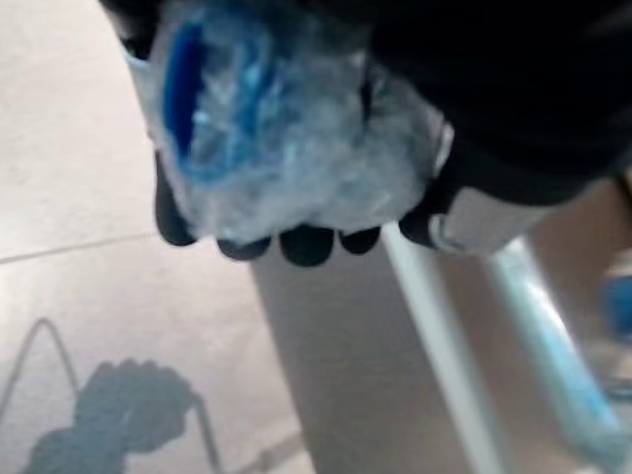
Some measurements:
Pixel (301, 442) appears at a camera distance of 0.499 metres.
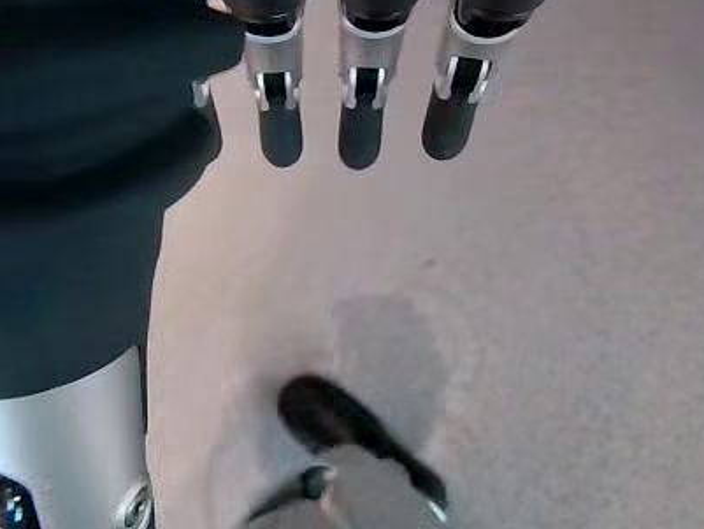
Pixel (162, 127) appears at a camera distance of 0.068 metres.
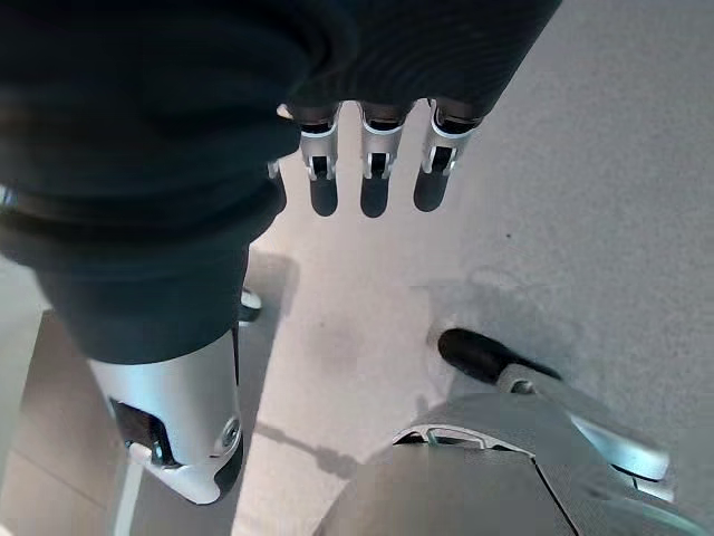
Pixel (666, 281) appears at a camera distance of 0.529 metres.
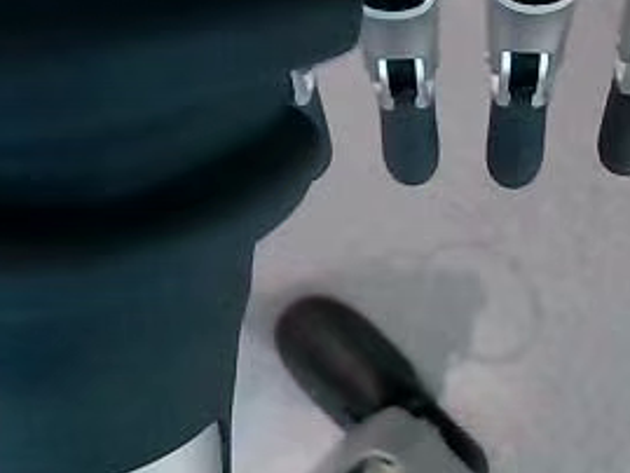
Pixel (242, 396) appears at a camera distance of 0.570 metres.
